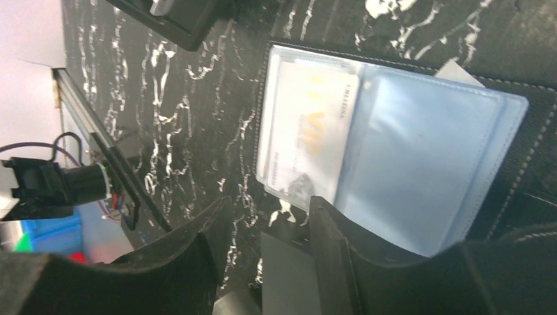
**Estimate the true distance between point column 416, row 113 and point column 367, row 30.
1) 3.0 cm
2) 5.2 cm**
2

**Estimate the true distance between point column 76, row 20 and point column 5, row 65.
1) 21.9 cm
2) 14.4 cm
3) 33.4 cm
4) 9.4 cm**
1

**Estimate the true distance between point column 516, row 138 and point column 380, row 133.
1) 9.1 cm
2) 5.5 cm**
2

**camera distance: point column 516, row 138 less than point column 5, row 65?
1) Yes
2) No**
1

